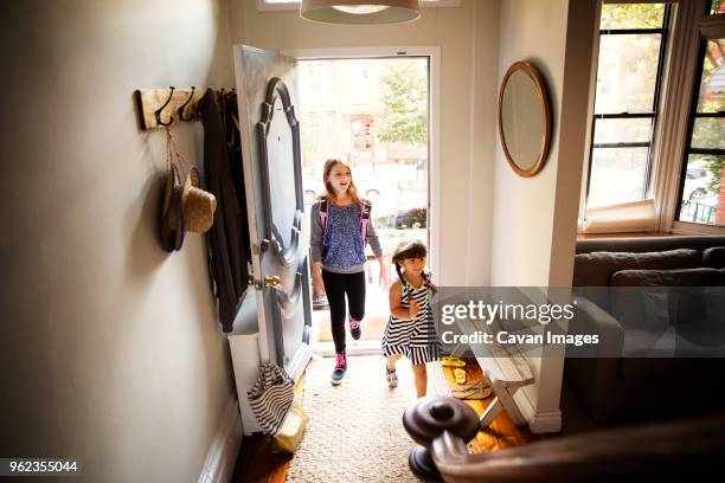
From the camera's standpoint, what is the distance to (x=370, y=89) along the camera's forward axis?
20.2 ft

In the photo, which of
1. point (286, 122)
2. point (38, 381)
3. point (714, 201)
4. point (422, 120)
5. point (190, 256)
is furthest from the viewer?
point (422, 120)

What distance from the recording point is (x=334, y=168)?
2.65 meters

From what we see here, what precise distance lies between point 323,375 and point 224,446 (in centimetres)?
100

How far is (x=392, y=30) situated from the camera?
9.51 ft

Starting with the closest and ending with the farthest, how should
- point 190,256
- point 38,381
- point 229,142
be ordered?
point 38,381
point 190,256
point 229,142

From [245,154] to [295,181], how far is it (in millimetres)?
913

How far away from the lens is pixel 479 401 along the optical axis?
283 centimetres

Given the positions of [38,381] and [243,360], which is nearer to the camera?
[38,381]

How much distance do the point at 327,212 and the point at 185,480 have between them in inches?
59.8

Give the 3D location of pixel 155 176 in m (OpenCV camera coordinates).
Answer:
(-0.71, -0.22, 1.60)

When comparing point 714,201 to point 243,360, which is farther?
point 714,201

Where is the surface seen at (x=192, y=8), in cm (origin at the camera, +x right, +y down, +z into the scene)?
(-77, -106, 212)

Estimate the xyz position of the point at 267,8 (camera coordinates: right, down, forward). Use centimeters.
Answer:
(-58, -141, 282)

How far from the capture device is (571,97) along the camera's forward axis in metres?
2.05

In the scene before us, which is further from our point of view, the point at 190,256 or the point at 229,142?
the point at 229,142

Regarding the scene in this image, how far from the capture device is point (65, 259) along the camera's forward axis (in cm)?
108

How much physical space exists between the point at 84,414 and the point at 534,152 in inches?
85.4

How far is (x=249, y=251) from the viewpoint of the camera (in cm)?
239

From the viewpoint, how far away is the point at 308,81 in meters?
6.04

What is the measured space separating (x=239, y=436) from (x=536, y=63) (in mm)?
2473

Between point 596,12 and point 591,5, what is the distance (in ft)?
0.13

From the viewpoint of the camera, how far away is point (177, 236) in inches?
64.0
